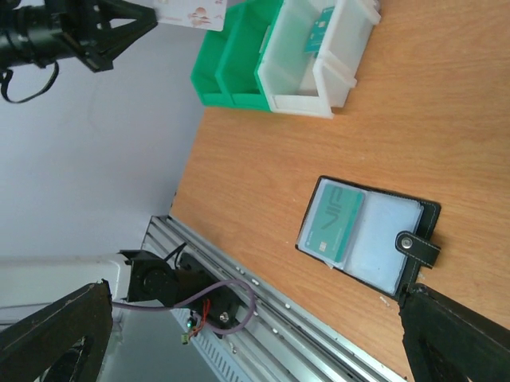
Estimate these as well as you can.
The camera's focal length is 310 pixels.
How far away does the teal card at (340, 203) sit from the point where this was shot? Answer in inches. Tell me briefly.
Somewhere near 14.8 inches.
Guess the length of the teal card at (340, 203). Answer in inches. Tell me briefly.
Best guess, 3.3 inches.
How far away from the viewer does the white VIP card at (195, 13) sit? Answer in inches. Tell me briefly.
14.5 inches or so.
